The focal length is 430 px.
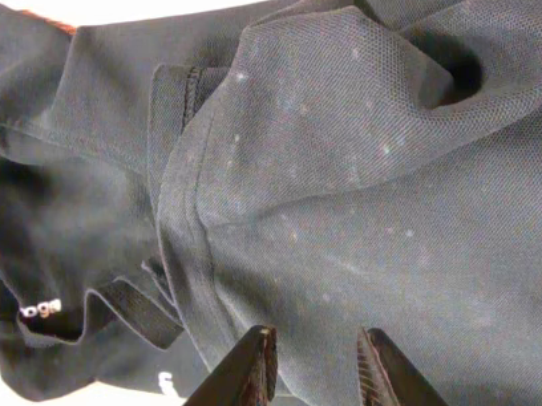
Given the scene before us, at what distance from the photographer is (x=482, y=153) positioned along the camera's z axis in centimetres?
14.0

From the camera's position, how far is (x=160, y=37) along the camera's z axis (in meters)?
0.210

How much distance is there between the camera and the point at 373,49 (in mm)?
128

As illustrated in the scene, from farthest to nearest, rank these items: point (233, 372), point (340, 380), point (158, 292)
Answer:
point (158, 292), point (340, 380), point (233, 372)

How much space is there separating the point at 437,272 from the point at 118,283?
0.165 metres

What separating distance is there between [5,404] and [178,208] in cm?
29.2

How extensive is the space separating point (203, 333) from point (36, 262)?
0.428 feet

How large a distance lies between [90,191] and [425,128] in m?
0.184

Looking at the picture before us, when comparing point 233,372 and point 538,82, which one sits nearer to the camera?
point 233,372

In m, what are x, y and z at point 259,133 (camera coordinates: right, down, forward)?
(-0.004, -0.026, 0.161)

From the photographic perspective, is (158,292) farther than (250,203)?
Yes

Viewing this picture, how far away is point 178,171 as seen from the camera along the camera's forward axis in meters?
0.183

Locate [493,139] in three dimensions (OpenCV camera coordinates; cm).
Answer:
(7.5, -2.1, 13.7)

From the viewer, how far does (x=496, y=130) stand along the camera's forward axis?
5.10 inches

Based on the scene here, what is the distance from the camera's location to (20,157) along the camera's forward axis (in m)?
0.246

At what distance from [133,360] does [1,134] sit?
0.146m

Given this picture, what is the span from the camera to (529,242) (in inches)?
5.63

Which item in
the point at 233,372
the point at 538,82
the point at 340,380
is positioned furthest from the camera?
the point at 340,380

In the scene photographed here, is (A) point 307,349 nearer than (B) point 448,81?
No

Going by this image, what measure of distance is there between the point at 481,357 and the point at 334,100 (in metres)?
0.113

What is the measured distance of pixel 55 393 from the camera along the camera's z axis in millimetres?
293

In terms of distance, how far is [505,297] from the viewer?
150mm

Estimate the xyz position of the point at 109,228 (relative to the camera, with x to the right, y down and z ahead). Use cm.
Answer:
(-8.5, 1.4, 24.1)
